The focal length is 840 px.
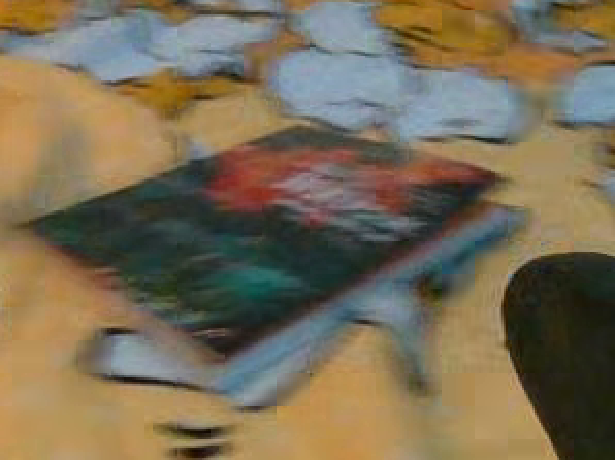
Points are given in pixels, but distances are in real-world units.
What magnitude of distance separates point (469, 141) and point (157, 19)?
27.8cm

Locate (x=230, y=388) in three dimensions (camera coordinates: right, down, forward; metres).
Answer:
(-0.027, 0.055, 0.291)

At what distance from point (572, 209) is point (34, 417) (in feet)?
1.03

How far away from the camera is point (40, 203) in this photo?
1.272 ft

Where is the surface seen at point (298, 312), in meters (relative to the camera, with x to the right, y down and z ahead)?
(-0.005, 0.032, 0.327)

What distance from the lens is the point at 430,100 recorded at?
582 millimetres

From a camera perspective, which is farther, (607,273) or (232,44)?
(232,44)

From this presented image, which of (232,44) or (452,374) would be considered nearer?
(452,374)

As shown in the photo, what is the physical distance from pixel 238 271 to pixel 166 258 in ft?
0.11

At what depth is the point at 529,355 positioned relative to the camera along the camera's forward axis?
0.11 m

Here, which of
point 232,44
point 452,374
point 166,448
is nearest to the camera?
point 166,448

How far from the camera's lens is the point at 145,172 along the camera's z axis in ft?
1.42

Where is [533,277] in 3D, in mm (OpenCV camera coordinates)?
(27, 6, 107)

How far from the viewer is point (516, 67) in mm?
649

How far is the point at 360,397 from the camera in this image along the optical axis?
28.8 centimetres

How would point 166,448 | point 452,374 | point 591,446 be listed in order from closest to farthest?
point 591,446 < point 166,448 < point 452,374

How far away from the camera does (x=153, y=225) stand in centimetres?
38.2

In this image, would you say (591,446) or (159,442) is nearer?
(591,446)

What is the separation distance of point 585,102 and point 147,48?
0.31 metres

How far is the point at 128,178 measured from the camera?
0.43m

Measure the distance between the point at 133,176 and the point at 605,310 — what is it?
0.36 meters

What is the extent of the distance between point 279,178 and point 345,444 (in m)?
0.19

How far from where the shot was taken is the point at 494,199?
0.43m
